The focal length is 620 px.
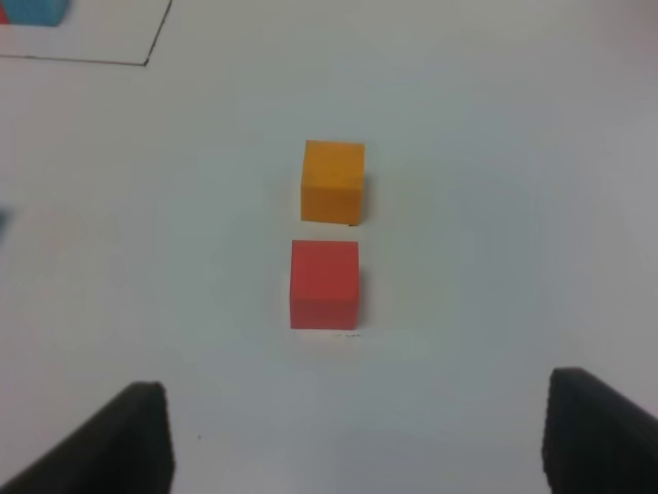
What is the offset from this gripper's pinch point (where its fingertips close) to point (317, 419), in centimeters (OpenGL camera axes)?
(-1.0, -6.4, -22.9)

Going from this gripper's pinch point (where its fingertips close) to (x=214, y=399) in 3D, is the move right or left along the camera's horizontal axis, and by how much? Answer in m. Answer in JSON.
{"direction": "left", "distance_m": 0.069}

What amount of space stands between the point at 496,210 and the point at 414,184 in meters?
0.061

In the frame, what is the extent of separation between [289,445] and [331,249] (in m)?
0.115

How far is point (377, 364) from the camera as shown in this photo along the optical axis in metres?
0.370

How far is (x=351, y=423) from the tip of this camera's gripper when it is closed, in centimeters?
23.8

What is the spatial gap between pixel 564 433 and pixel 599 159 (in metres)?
0.418

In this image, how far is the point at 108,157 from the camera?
0.467 metres

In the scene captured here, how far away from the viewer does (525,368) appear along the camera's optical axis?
36.9cm

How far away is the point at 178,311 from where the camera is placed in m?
0.390

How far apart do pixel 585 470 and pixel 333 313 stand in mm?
268

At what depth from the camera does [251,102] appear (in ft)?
1.674

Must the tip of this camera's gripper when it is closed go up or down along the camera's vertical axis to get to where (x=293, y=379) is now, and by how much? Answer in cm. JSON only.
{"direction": "down", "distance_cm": 4.5}

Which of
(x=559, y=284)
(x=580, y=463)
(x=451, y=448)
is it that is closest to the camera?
(x=580, y=463)

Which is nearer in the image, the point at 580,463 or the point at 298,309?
the point at 580,463

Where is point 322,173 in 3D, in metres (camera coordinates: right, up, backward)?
(-0.003, 0.051, -0.408)

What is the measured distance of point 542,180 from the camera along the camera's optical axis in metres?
0.465

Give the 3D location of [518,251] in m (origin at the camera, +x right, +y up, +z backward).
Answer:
(0.131, 0.000, -0.424)

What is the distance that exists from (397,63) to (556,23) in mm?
168

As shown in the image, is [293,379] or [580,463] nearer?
[580,463]

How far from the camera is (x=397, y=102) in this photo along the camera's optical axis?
1.692 ft

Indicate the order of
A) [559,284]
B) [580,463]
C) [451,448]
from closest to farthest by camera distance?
[580,463]
[451,448]
[559,284]

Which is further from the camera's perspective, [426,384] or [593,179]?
[593,179]

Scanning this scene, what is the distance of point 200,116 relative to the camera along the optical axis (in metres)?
0.498

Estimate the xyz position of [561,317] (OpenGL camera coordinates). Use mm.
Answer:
(148, -42, -392)

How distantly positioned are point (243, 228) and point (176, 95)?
15.4 cm

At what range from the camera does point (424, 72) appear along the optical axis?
0.541m
